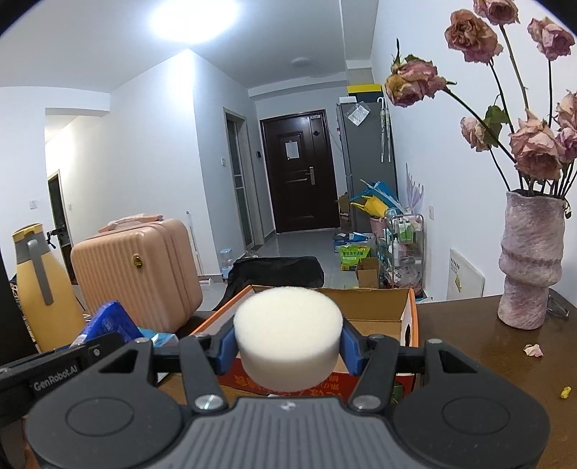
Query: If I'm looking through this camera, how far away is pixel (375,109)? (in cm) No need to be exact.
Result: Somewhere near 245 cm.
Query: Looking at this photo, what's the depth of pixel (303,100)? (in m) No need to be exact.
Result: Its depth is about 4.05 m.
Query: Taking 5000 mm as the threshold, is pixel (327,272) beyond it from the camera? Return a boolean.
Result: False
